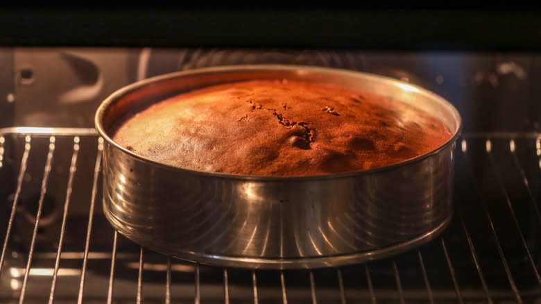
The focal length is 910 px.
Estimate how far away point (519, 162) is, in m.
0.851
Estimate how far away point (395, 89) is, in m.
0.786
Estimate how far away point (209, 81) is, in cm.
81.0
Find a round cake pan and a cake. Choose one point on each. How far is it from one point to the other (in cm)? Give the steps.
Round cake pan: at (275, 201), depth ≈ 61.0 cm
Cake: at (279, 129), depth ≈ 67.0 cm
Offset across the image ≈ 5.0 cm
Depth offset = 67.0 - 61.0 = 6.0 cm
Distance = √(offset across the image² + depth offset²) = √(5.0² + 6.0²) = 7.8 cm
